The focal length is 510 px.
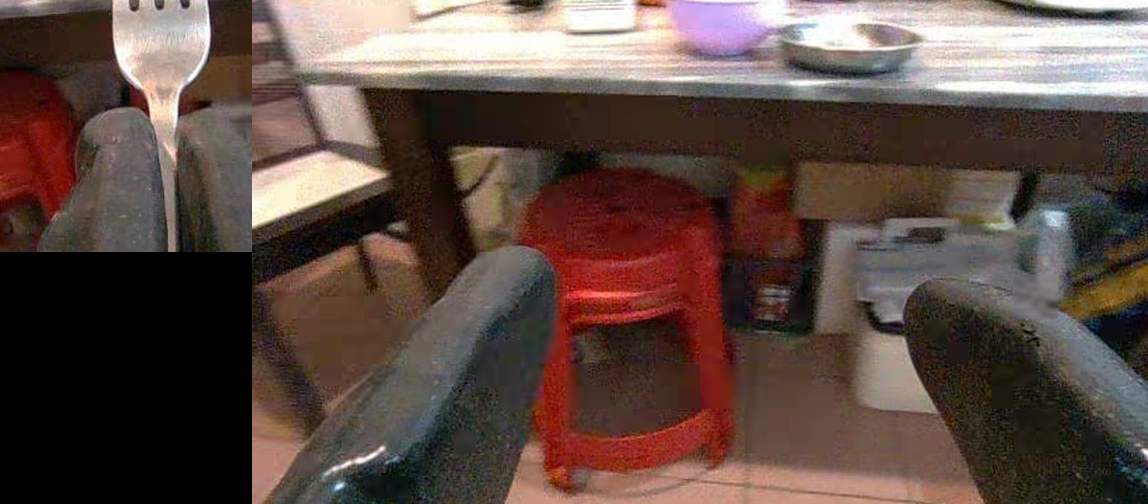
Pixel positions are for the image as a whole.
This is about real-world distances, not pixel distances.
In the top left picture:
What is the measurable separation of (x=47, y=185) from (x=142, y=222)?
32.87 inches

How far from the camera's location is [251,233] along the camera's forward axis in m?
0.063

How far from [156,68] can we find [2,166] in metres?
0.761

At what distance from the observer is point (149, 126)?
0.310 ft

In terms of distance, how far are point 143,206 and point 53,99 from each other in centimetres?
84.6

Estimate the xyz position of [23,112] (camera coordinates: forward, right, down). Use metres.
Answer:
(0.882, -0.179, -0.024)

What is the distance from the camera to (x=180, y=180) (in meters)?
0.083

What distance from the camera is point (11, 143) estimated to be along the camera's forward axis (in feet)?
2.756

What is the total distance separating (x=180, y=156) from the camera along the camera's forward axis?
87 mm

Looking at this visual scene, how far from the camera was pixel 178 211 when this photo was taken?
83mm

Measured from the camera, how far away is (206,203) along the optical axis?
2.73 inches

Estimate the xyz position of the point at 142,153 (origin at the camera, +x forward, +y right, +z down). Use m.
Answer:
(0.081, 0.003, 0.004)

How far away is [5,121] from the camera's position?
87.0 centimetres

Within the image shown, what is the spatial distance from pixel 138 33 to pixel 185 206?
0.053 m

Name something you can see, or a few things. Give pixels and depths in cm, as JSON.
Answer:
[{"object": "silver fork", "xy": [161, 44], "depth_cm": 11.6}]
